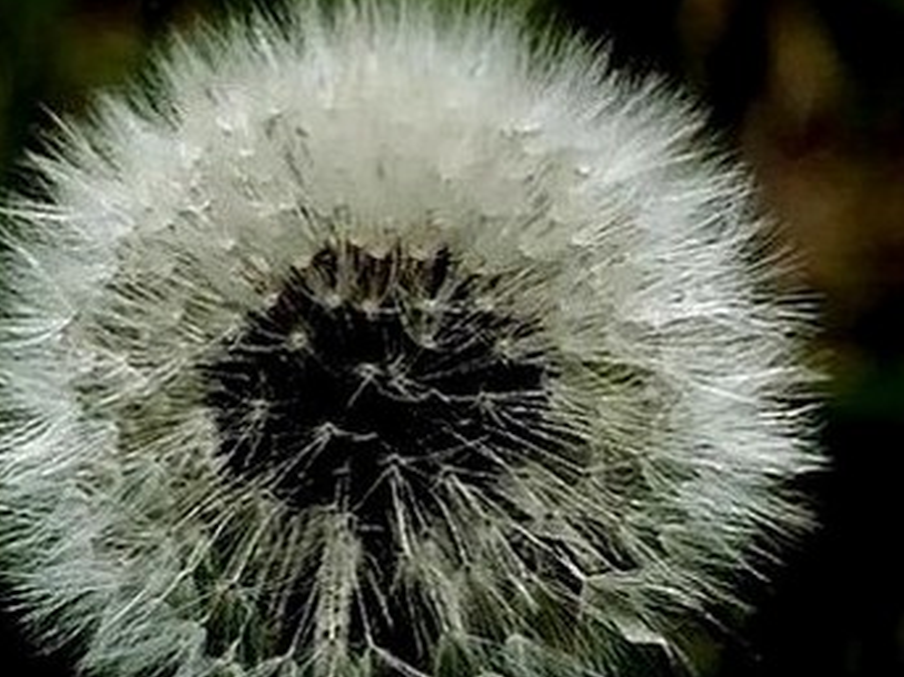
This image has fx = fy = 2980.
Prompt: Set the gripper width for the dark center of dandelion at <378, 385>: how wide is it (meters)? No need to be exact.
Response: Around 0.02 meters

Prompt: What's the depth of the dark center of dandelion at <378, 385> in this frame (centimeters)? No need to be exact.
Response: Around 16 centimeters

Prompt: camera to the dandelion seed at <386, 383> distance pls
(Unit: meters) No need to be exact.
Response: Around 0.16 meters

